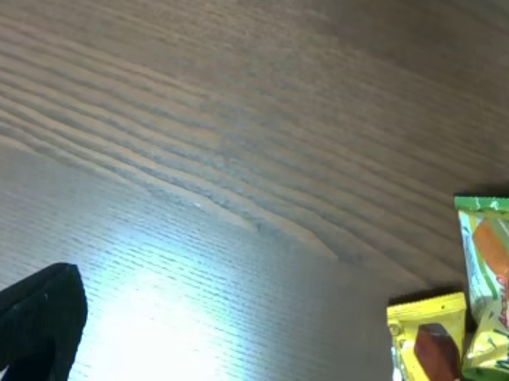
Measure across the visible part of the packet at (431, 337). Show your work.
Real span ≈ 4.6 cm
Opposite edges: (393, 337), (463, 337)
Apparent span = 463 − 393 = 70 px
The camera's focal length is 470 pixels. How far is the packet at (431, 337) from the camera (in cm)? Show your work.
Distance = focal length × real span / apparent span = 470 × 4.6 / 70 = 30.9 cm
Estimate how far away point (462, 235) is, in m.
0.324
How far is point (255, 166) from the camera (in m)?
0.323
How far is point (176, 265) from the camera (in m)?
0.319
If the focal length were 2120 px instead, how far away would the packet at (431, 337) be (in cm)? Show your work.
Distance = focal length × real span / apparent span = 2120 × 4.6 / 70 = 139.3 cm
